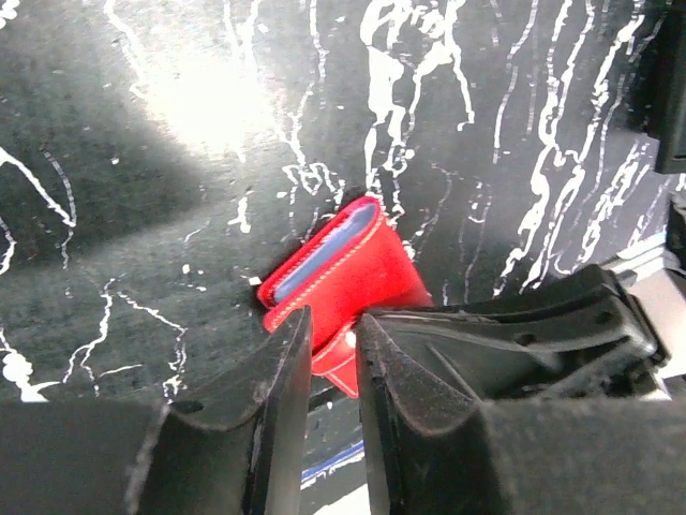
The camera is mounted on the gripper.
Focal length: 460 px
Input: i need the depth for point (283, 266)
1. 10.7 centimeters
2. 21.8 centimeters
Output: 2
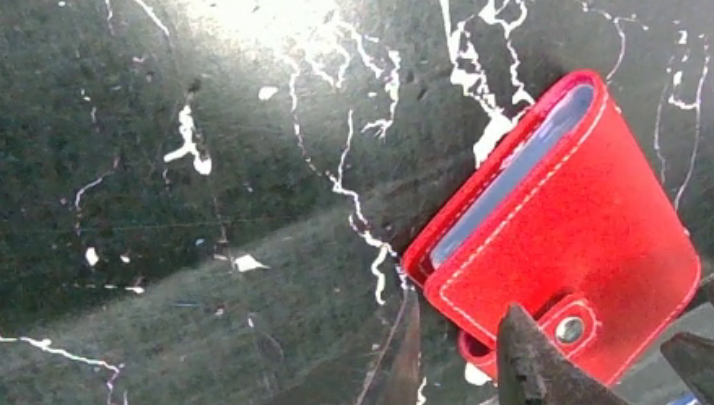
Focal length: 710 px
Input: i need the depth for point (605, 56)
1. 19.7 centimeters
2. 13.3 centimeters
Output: 1
